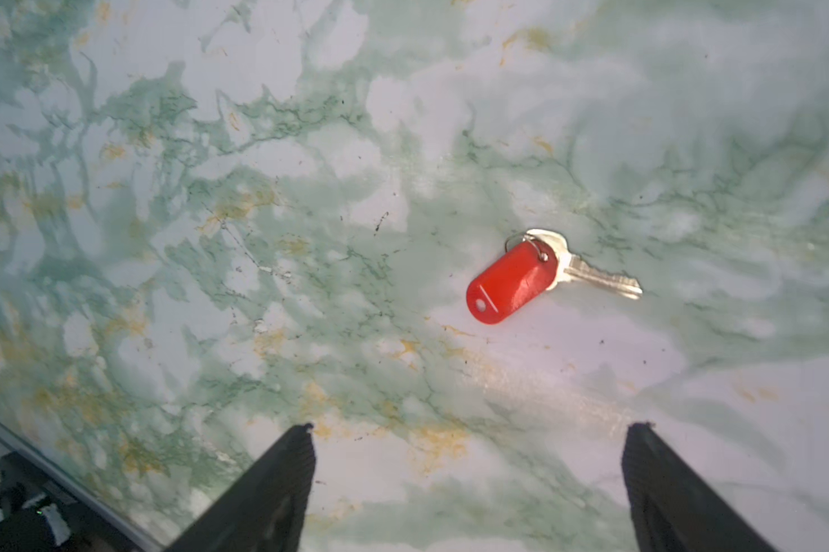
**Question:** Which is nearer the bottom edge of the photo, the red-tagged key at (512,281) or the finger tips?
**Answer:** the finger tips

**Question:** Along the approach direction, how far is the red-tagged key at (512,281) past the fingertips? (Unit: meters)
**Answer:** 0.077 m

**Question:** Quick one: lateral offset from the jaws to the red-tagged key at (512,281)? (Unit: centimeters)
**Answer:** right: 2.2 cm

